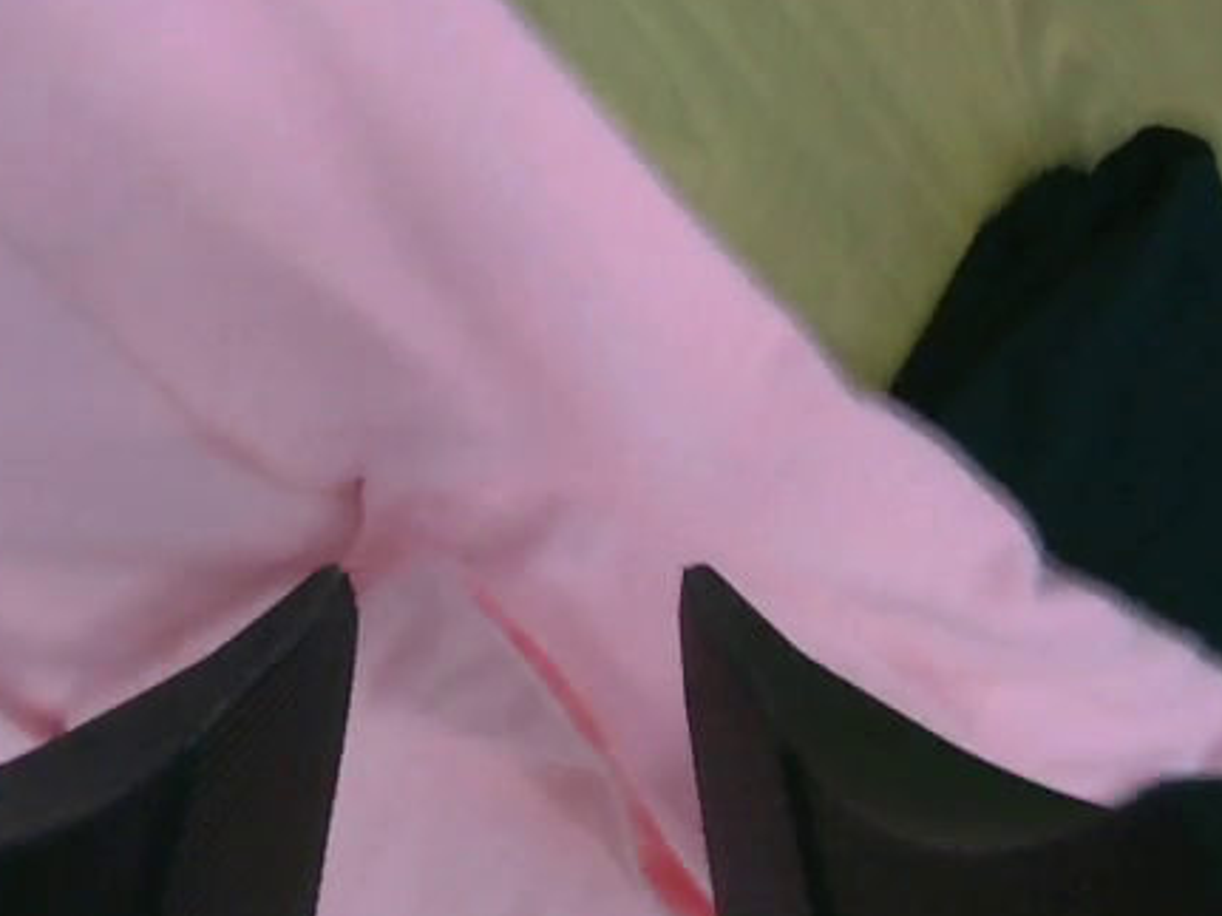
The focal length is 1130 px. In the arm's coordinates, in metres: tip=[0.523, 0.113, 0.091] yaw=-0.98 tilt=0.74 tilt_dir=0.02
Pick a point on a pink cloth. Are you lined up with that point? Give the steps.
Pink cloth: pixel (140, 245)
Spot straight below the gripper: (362, 463)
Offset right in the picture ≈ -0.035 m
Offset up in the picture ≈ 0.043 m
Picture right, in the arm's axes = (cos(yaw), sin(yaw)) = (cos(-0.98), sin(-0.98)) = (0.557, -0.830)
Picture up, in the arm's axes = (-sin(yaw), cos(yaw)) = (0.830, 0.557)
Move = offset right · picture right + offset up · picture up = -0.035 · (0.557, -0.830) + 0.043 · (0.830, 0.557) = (0.016, 0.053) m
Target = tip + move = (0.523, 0.113) + (0.016, 0.053) = (0.539, 0.166) m
Distance to move = √(0.016² + 0.053²) = 0.055 m
Lined up (within 0.02 m)? 0.055 ≥ 0.02, so no
